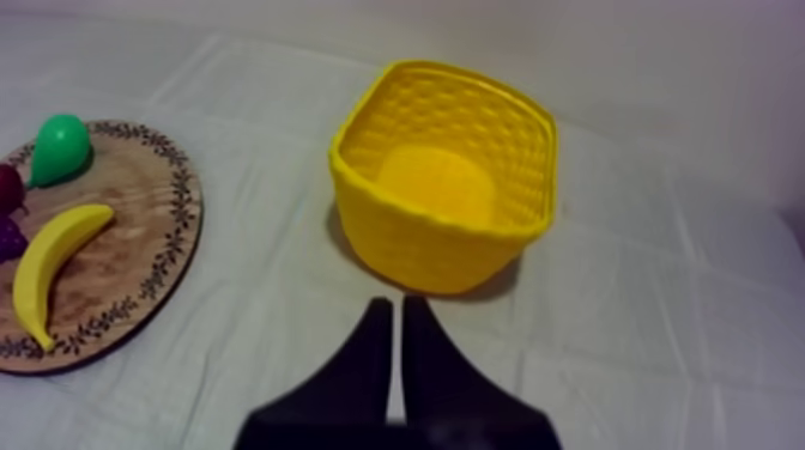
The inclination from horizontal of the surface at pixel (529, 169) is 75 degrees.
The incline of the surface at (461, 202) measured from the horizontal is 1 degree.
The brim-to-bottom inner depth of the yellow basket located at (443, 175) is 106mm.
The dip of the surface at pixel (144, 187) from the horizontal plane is 12 degrees.
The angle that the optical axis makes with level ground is 49 degrees.
